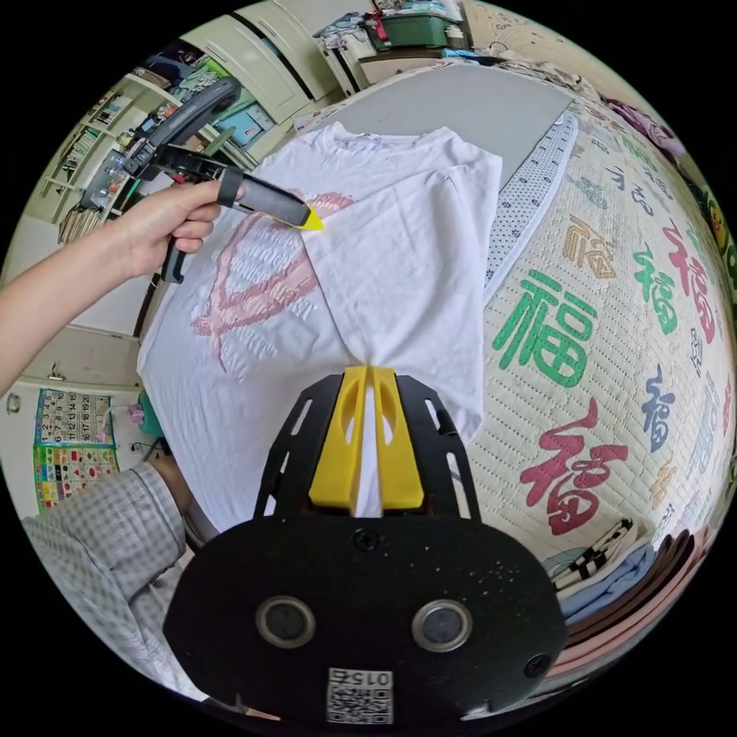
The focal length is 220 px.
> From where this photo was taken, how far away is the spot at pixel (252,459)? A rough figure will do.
11 in
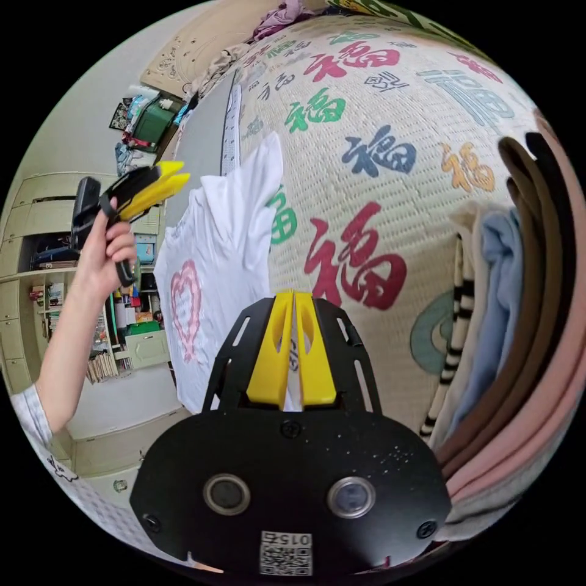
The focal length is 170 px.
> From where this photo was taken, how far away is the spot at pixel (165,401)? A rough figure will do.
96 in
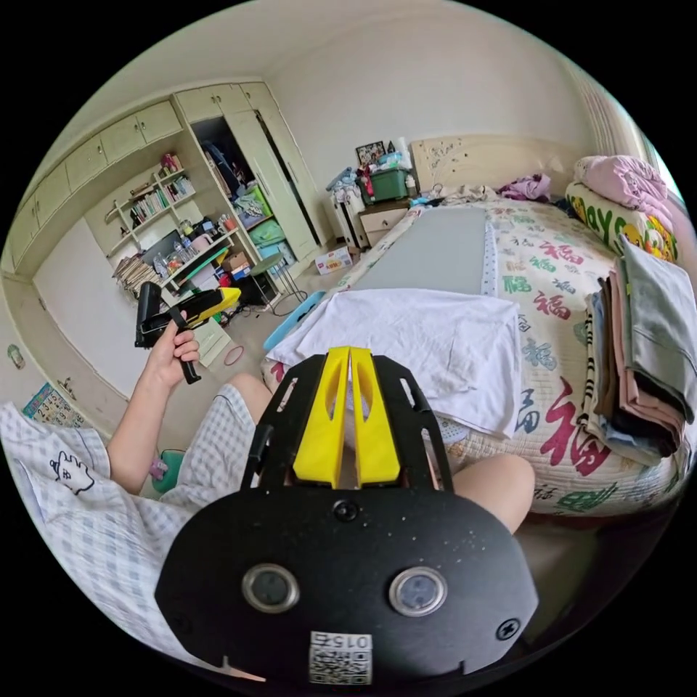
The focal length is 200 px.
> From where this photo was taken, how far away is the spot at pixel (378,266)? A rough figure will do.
42 in
